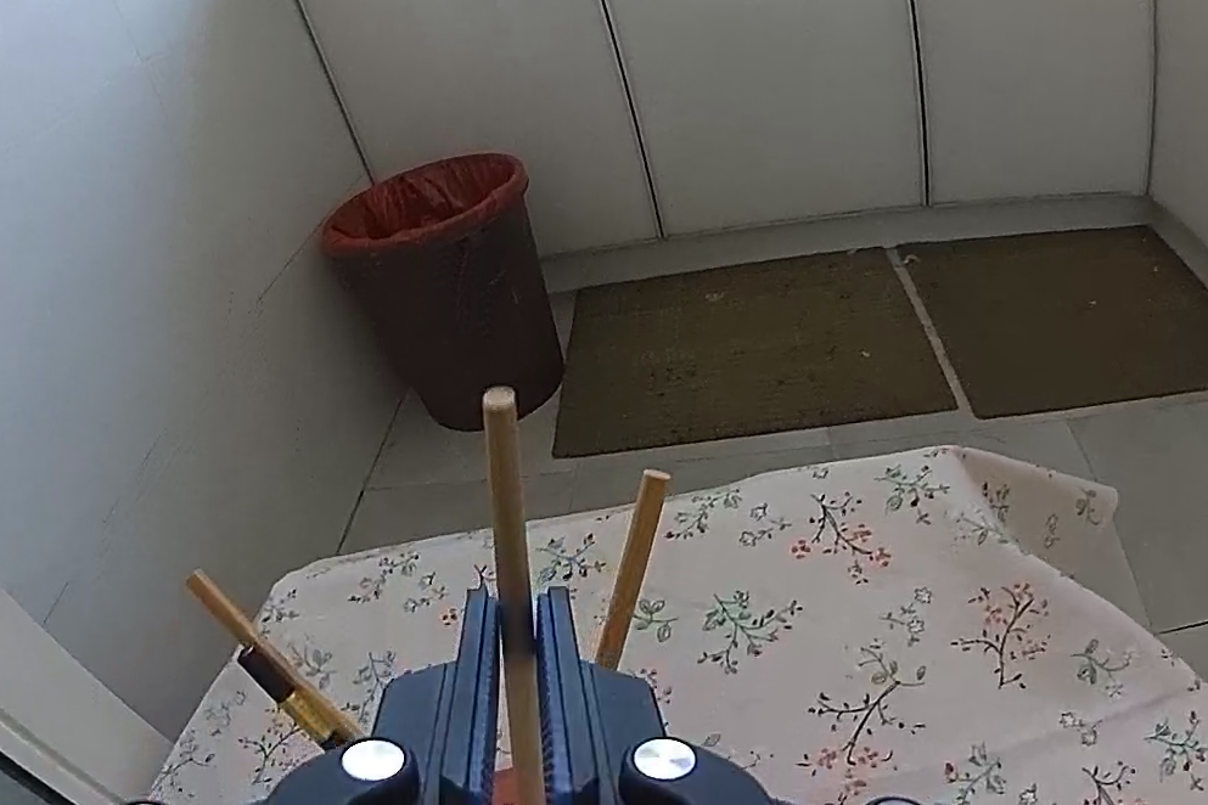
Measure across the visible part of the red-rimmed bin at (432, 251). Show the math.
Actual size ≈ 21.9 cm
Edges: (371, 323), (540, 267)
Apparent size = sqrt((540 - 371)^2 + (323 - 267)^2) = 178 px
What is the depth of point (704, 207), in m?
1.02
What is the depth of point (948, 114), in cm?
84.2
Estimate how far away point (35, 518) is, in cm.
48.8
